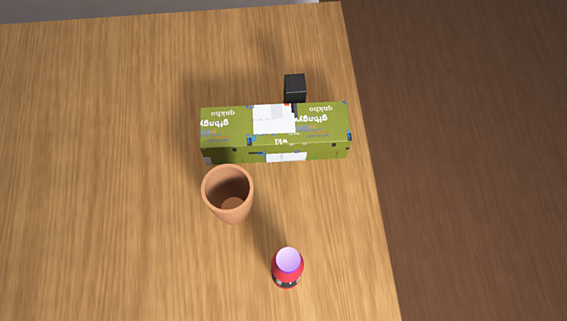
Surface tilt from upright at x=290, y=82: 90 degrees
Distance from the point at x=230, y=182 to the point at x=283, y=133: 0.107 m
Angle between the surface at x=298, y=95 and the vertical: 2 degrees
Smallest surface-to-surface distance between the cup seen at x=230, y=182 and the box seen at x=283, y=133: 0.044 m
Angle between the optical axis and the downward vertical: 23 degrees
